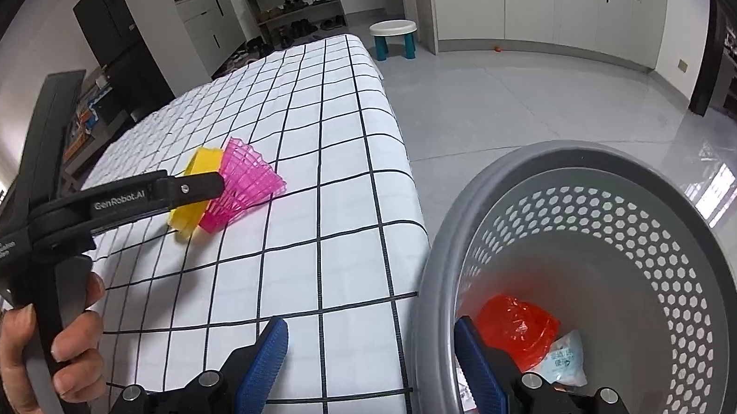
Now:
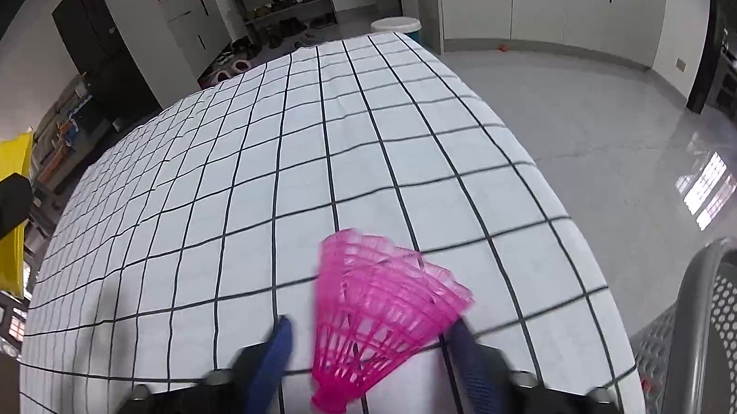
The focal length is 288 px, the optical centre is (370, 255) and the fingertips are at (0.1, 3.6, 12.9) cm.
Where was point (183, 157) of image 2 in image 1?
[168, 149]
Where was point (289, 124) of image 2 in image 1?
[238, 119]
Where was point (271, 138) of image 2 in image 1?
[222, 133]
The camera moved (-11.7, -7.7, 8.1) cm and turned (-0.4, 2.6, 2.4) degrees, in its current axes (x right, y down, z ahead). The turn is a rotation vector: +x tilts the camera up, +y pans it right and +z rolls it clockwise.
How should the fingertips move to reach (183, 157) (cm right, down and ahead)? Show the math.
Same point in image 1: (168, 149)
Lens distortion: too large to triangulate
Depth by eye ≈ 24.3 cm
Right of the camera ≈ -19.7 cm
Down from the camera ≈ -10.2 cm
Offset = (right, down, depth) − fingertips = (-19.7, -10.2, 24.3) − (0.1, 3.6, 12.9) = (-19.8, -13.8, 11.4) cm
If I closed now, would that point be between the fingertips? no
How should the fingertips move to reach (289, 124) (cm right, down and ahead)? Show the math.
Same point in image 1: (238, 119)
Lens distortion: too large to triangulate
Depth by eye ≈ 22.8 cm
Right of the camera ≈ -7.1 cm
Down from the camera ≈ -11.5 cm
Offset = (right, down, depth) − fingertips = (-7.1, -11.5, 22.8) − (0.1, 3.6, 12.9) = (-7.2, -15.1, 9.9) cm
If I closed now, would that point be between the fingertips? no
